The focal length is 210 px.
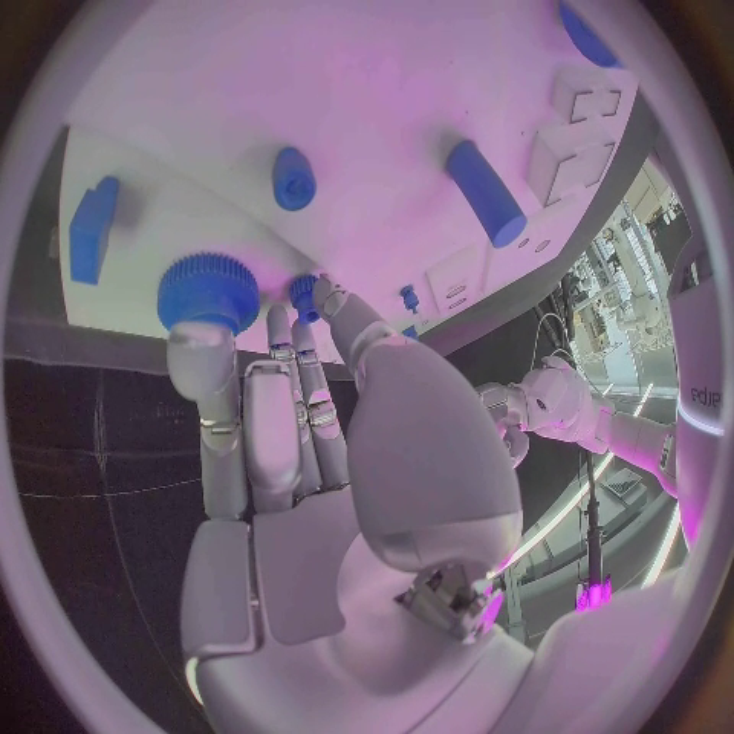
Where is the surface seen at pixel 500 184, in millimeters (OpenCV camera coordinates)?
(54, -56, 56)

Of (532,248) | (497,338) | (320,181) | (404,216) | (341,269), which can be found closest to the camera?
(320,181)

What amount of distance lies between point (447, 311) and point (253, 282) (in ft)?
0.779

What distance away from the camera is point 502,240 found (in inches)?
2.54

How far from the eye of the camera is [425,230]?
0.373 ft

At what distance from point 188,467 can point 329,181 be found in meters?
0.748

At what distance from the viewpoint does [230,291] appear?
9.5cm

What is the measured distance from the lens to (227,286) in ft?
0.300

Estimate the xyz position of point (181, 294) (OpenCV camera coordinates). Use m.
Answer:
(-0.089, -0.028, 0.078)

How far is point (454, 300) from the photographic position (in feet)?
0.760

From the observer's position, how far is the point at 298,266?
118 millimetres

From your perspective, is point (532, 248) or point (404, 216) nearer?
point (404, 216)

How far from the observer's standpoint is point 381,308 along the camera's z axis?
0.204 meters

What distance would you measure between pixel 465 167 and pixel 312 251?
0.078m

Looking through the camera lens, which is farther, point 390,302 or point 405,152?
point 390,302

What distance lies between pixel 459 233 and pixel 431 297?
9.1 cm

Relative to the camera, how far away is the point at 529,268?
229 mm

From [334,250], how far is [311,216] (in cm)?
2.5

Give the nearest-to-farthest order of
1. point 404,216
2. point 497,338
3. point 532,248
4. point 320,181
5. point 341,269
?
point 320,181 < point 404,216 < point 341,269 < point 532,248 < point 497,338

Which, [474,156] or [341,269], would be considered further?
[341,269]

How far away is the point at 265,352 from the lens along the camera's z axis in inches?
7.59

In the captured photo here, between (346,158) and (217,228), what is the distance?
62 millimetres

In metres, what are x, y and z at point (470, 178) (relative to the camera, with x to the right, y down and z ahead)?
(0.046, -0.062, 0.064)
